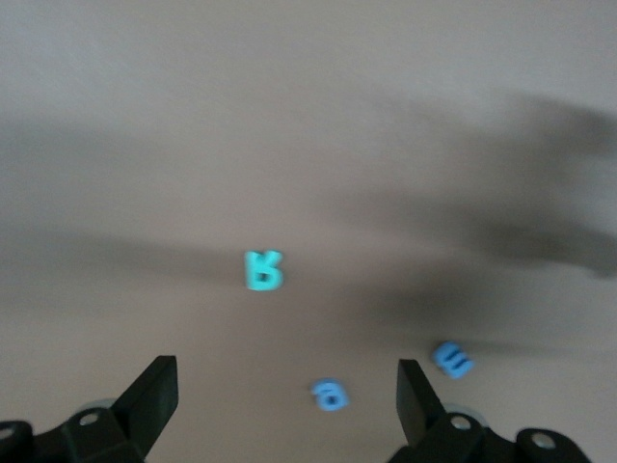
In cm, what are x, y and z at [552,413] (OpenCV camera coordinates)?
(26.8, 19.8, 41.2)

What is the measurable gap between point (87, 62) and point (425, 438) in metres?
0.308

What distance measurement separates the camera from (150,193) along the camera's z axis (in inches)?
11.57

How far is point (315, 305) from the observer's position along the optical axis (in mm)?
338

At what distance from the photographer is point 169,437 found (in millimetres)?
355

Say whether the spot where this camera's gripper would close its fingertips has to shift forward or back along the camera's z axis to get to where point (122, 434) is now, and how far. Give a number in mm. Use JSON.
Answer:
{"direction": "back", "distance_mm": 69}

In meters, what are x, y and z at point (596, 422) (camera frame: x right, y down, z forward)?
(0.325, 0.214, 0.425)

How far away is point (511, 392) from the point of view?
1.299 ft

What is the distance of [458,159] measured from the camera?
32.0 cm

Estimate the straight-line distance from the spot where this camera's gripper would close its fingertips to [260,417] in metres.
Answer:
0.232

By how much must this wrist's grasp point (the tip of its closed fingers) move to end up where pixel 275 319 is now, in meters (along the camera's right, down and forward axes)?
(-0.022, 0.013, 0.172)

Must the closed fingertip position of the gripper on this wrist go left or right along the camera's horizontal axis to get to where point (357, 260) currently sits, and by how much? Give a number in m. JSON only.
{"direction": "right", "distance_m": 0.051}

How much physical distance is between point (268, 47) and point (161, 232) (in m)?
0.167

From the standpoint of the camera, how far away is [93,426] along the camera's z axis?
0.329 ft

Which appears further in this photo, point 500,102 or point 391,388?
point 391,388

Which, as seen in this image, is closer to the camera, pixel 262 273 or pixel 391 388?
pixel 262 273

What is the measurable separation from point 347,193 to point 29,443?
25.7 centimetres

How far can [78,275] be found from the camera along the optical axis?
0.994 feet

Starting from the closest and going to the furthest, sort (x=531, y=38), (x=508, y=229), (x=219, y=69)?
1. (x=219, y=69)
2. (x=531, y=38)
3. (x=508, y=229)

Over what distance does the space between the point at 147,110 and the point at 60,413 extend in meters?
0.280

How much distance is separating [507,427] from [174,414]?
353 mm

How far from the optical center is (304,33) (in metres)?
0.278

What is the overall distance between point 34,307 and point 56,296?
2.0 centimetres

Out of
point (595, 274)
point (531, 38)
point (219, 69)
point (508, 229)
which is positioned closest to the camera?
point (219, 69)

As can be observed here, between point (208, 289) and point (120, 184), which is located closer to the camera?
point (120, 184)

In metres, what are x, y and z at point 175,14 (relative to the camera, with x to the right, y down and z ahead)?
(-0.097, -0.157, 0.264)

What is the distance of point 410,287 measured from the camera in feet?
1.137
